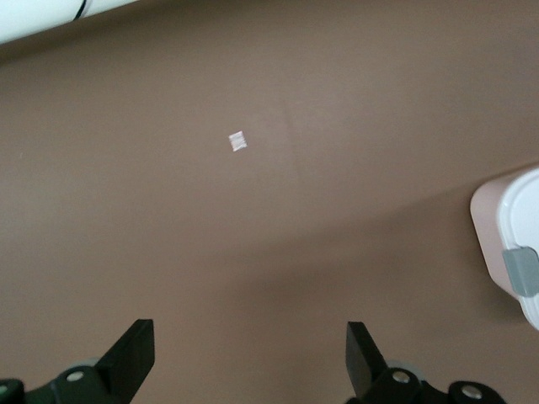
Aiming the tool tip at the white lid without moving forward requires 13 inches right and 1 inch up.
The approach-axis offset between the TCP and the white lid is 10 inches.
